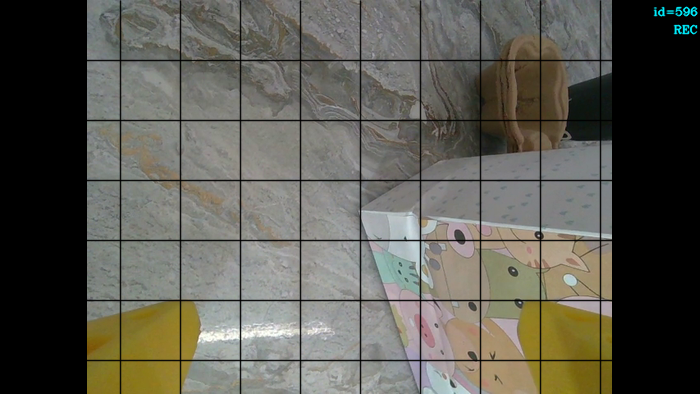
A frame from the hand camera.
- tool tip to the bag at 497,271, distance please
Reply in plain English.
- The Euclidean distance from the gripper fingertips to the bag at 497,271 is 10.0 cm.
